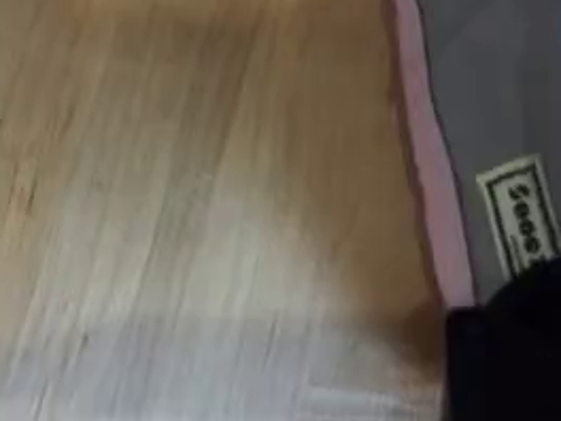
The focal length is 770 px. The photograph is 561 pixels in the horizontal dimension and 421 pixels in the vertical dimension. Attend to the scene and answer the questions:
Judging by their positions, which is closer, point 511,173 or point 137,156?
point 511,173

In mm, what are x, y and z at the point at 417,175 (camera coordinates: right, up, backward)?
(49, 13, -275)

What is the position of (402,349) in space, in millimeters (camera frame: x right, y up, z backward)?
(42, -48, -260)

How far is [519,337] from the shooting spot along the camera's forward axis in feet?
0.511

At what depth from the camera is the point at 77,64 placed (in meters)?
0.288

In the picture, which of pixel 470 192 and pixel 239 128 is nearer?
pixel 470 192

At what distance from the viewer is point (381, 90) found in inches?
11.11

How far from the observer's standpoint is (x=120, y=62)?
0.288 m

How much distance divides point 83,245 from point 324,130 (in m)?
0.089

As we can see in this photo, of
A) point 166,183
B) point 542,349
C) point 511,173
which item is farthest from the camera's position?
point 166,183

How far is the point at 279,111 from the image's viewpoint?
282mm

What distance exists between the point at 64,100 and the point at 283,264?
93mm

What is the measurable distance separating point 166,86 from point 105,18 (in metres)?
0.033

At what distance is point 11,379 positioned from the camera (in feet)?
0.861

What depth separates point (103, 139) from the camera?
281 mm

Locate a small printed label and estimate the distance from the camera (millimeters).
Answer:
(528, 220), 193 millimeters

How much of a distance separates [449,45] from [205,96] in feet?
0.326

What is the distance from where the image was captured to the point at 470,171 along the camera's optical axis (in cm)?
20.8
